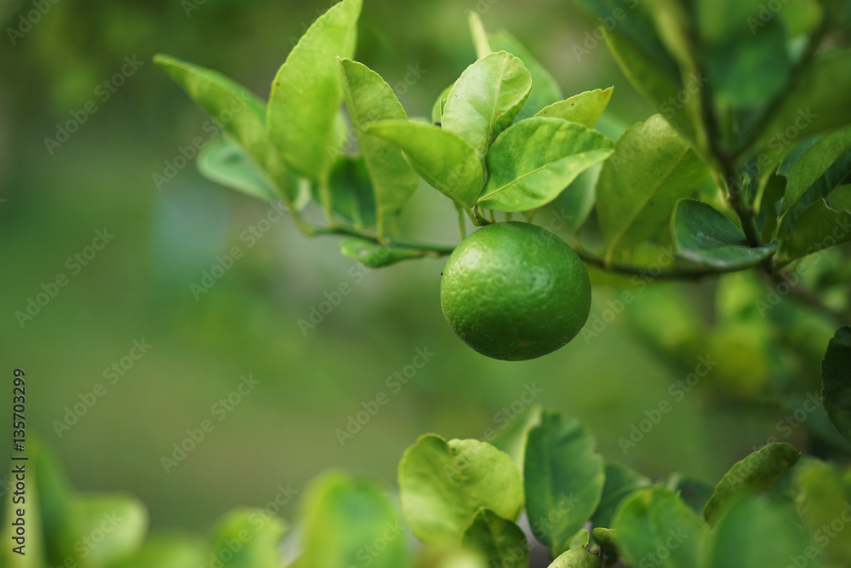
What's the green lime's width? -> Best guess: 4.4 cm.
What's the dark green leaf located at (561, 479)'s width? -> Best guess: 2.6 cm.
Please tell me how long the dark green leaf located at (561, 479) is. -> About 4.5 cm, I think.
